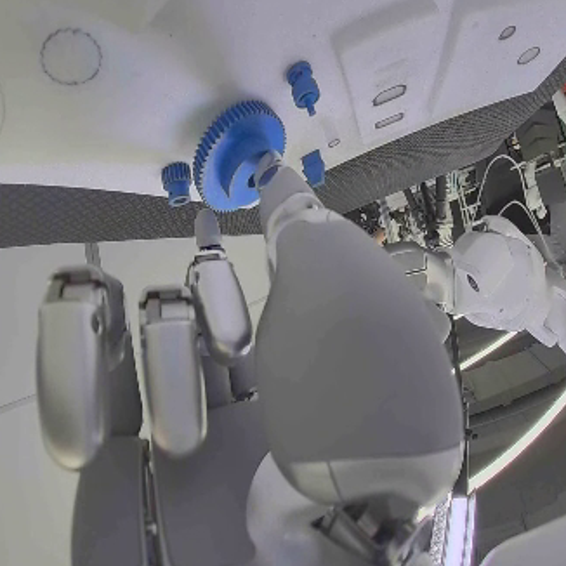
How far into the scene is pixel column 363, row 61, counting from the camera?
Roughly 95 millimeters from the viewpoint.
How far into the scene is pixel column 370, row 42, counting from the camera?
Roughly 83 millimeters from the viewpoint.
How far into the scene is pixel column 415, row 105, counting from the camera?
Roughly 147 millimeters from the viewpoint.
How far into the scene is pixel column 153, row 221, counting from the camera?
Roughly 248 millimeters from the viewpoint.
